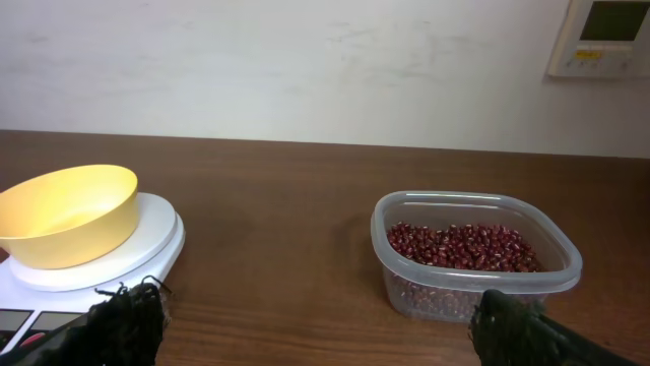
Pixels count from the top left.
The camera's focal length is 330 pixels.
### If the camera pans right, does the scale located at (x=48, y=296) leave the frame earlier or later than whatever is at the centre right now?
A: later
B: earlier
B

### To centre the pale yellow bowl located at (x=68, y=211) in the frame, would a left or right pan of the camera help?
A: right
B: left
B

